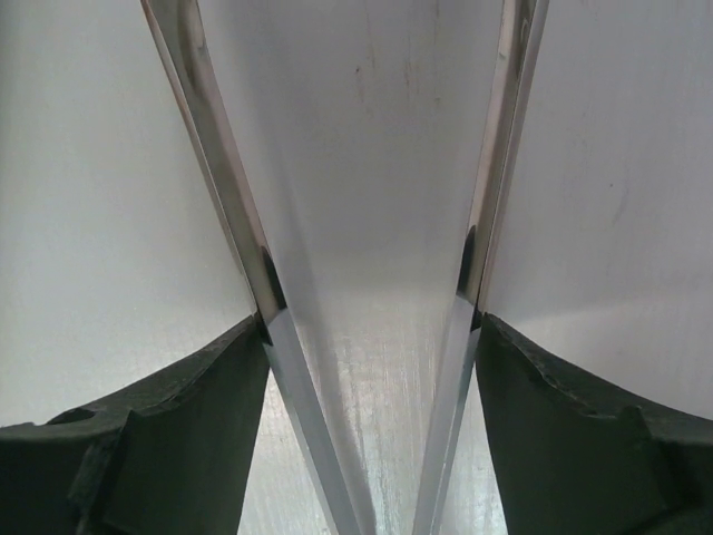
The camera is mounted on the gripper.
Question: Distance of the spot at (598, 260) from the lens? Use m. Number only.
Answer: 0.14

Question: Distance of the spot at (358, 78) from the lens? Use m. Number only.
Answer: 0.13

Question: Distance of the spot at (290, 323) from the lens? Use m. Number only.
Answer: 0.15

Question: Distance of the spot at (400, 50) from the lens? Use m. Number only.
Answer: 0.12

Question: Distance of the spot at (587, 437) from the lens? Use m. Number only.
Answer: 0.07

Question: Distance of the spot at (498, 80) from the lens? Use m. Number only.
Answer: 0.12

